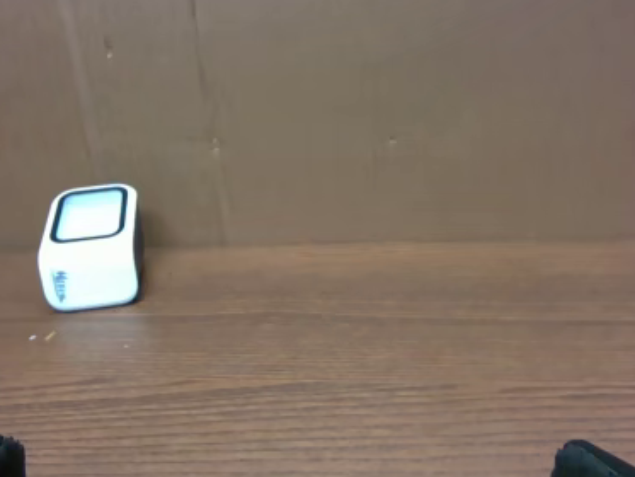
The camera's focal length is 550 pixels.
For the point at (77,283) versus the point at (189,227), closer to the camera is the point at (77,283).
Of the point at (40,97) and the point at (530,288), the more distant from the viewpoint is the point at (40,97).
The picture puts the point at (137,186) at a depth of 0.63 m.
